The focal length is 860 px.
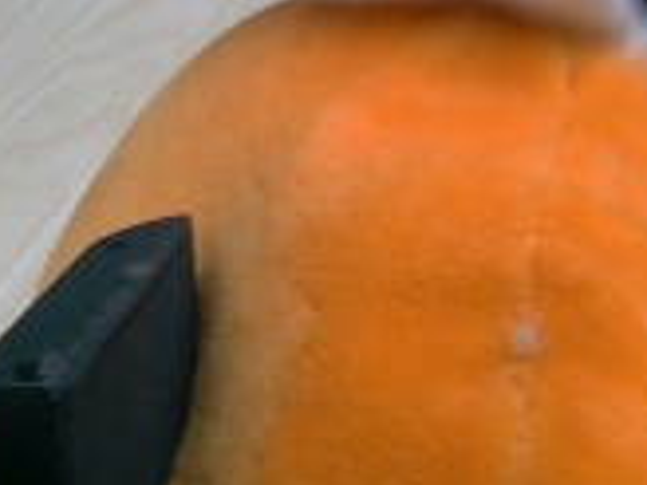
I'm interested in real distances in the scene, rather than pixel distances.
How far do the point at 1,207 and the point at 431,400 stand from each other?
166 mm

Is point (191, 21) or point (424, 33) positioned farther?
point (191, 21)

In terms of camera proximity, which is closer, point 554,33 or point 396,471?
point 396,471

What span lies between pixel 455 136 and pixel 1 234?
154mm

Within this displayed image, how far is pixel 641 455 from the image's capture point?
2.73 inches

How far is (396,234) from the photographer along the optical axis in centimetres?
8.0

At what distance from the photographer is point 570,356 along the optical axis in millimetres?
73

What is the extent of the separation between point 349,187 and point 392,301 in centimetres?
1.2

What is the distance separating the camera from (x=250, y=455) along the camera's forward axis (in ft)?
0.25

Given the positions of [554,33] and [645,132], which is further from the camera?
[554,33]

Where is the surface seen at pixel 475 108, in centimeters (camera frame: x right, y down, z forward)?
(1.5, -1.4, 8.5)

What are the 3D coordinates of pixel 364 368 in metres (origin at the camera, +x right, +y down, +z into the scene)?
(0.004, 0.011, 0.076)

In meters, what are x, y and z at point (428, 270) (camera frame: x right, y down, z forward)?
(0.010, 0.002, 0.078)

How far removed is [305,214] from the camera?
8.4 centimetres

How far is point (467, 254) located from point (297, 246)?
0.65 inches

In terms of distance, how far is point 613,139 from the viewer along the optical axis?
83 millimetres

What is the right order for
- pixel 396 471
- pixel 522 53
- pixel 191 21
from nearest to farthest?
1. pixel 396 471
2. pixel 522 53
3. pixel 191 21

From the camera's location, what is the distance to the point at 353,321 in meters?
0.08

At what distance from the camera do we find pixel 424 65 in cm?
9.2

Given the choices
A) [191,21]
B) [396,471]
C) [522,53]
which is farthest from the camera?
[191,21]

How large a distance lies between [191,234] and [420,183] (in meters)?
0.03

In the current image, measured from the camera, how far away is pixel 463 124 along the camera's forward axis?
0.274 feet
